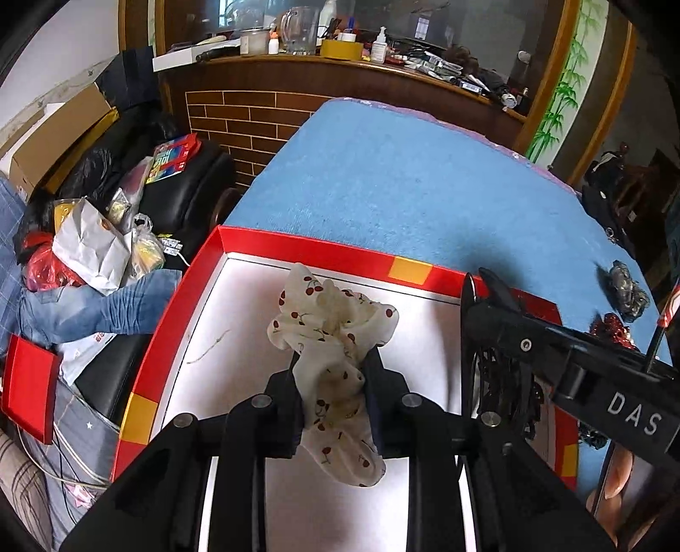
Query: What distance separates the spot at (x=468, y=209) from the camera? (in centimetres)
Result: Maybe 26.2 centimetres.
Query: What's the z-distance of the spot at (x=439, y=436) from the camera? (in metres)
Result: The camera is 0.060 metres from the spot at (x=439, y=436).
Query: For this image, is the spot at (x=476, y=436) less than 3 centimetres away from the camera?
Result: No
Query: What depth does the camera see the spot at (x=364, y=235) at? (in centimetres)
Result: The camera is 21.3 centimetres from the spot at (x=364, y=235).
